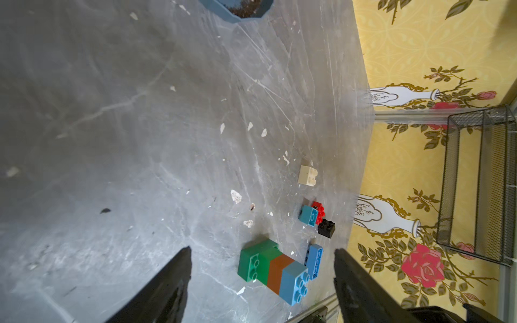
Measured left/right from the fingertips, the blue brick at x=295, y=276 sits 4.1cm right.
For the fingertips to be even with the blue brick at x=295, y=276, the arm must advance 6.7cm.
